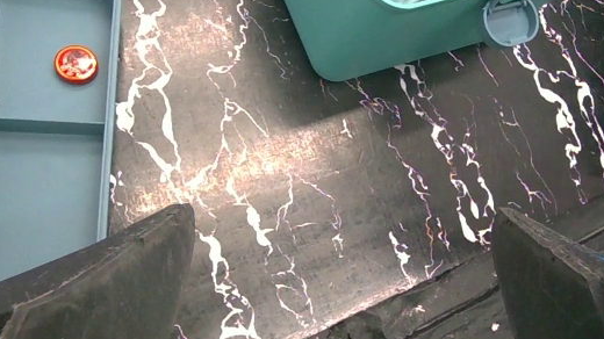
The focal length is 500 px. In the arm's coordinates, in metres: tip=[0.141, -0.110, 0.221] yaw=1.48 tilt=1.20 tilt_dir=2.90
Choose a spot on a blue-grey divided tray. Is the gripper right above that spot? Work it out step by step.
Blue-grey divided tray: at (7, 210)
Spot straight below the gripper: (232, 268)
Error right in the image ≈ -0.136 m
Error up in the image ≈ 0.030 m
Image right, in the arm's axes = (cos(yaw), sin(yaw)) = (cos(1.48), sin(1.48)) = (0.091, 0.996)
Image up, in the arm's axes = (-sin(yaw), cos(yaw)) = (-0.996, 0.091)
Move = error right * image right + error up * image up = -0.136 * (0.091, 0.996) + 0.030 * (-0.996, 0.091) = (-0.042, -0.133) m
New position = tip + move = (0.141, -0.110) + (-0.042, -0.133) = (0.099, -0.243) m
Length of the move = sqrt((-0.042)^2 + (-0.133)^2) = 0.139 m
Lined up (within 0.02 m)? 0.139 >= 0.02, so no
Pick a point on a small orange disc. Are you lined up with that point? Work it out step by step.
Small orange disc: at (76, 62)
Spot straight below the gripper: (232, 268)
Error right in the image ≈ -0.112 m
Error up in the image ≈ 0.129 m
Image right, in the arm's axes = (cos(yaw), sin(yaw)) = (cos(1.48), sin(1.48)) = (0.091, 0.996)
Image up, in the arm's axes = (-sin(yaw), cos(yaw)) = (-0.996, 0.091)
Move = error right * image right + error up * image up = -0.112 * (0.091, 0.996) + 0.129 * (-0.996, 0.091) = (-0.139, -0.100) m
New position = tip + move = (0.141, -0.110) + (-0.139, -0.100) = (0.002, -0.210) m
Length of the move = sqrt((-0.139)^2 + (-0.100)^2) = 0.171 m
Lined up (within 0.02 m)? 0.171 >= 0.02, so no
